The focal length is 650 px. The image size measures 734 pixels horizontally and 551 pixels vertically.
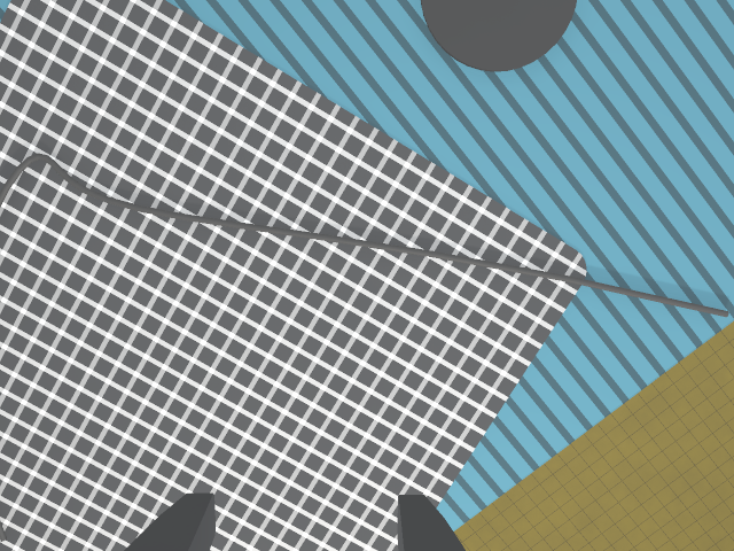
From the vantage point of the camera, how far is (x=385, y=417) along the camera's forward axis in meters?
0.391

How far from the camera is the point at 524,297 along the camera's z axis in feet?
1.245

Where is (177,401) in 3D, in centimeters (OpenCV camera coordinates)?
(-11.4, 7.5, 39.2)

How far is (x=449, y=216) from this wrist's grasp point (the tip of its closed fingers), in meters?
0.267

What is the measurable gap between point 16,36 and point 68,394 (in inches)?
8.12

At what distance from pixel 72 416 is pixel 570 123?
1.113ft

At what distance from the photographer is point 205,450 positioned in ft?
1.299

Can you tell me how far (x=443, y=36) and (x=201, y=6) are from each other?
134mm

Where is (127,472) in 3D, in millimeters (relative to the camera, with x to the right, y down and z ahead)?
(-146, 120, 399)

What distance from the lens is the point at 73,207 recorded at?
375 mm

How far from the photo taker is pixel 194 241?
37.7cm

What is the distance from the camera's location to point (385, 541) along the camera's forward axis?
0.403m

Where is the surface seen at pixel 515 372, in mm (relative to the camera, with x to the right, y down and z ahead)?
(88, 58, 386)

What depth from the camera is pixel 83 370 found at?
0.390 m

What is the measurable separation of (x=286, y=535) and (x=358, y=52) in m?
0.291

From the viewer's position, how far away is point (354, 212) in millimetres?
374

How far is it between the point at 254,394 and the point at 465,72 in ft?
0.731

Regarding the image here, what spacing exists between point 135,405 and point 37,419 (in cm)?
6.1

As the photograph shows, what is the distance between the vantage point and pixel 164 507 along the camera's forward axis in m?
0.402
